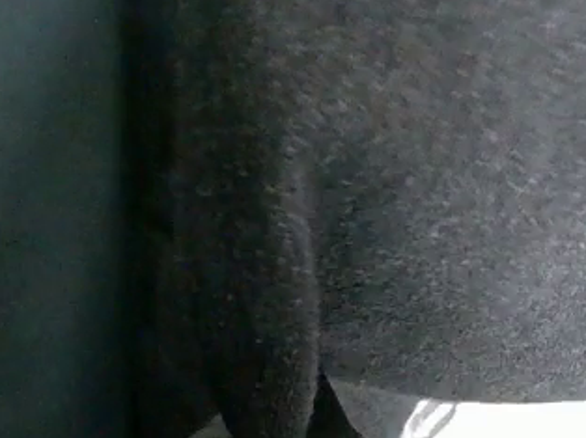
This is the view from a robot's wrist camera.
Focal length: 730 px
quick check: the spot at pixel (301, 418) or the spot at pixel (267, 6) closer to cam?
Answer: The spot at pixel (301, 418)
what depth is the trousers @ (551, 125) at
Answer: 14.6 cm
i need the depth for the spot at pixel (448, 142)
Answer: 14.2 cm
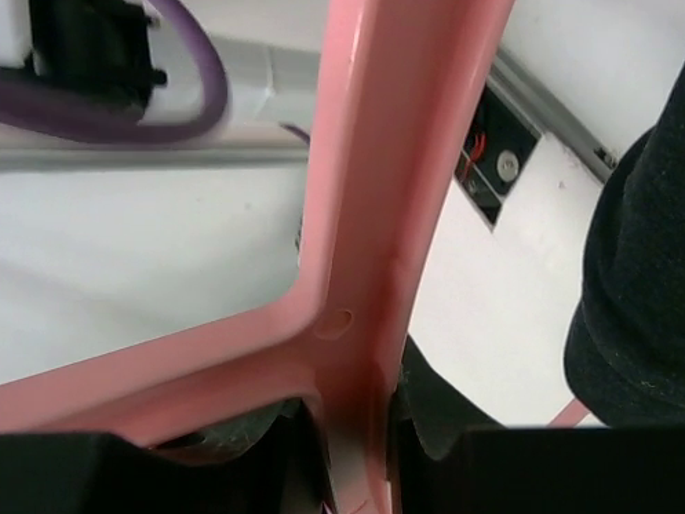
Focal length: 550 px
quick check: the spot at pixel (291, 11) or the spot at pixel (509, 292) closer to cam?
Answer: The spot at pixel (509, 292)
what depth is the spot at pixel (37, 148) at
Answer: 67.8 cm
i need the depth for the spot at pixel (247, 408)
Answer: 8.8 cm
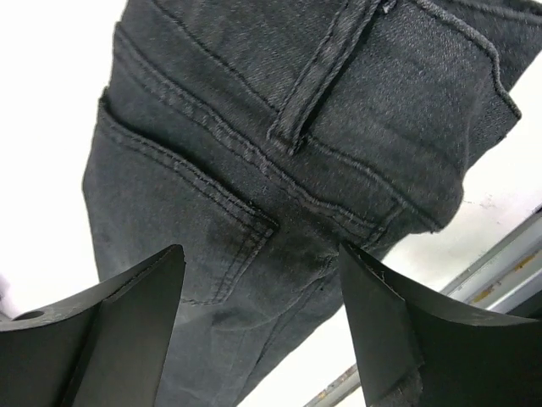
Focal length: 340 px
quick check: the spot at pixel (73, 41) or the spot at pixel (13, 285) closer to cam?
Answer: The spot at pixel (73, 41)
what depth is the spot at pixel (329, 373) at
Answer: 30.4 cm
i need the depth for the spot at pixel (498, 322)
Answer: 5.9 cm
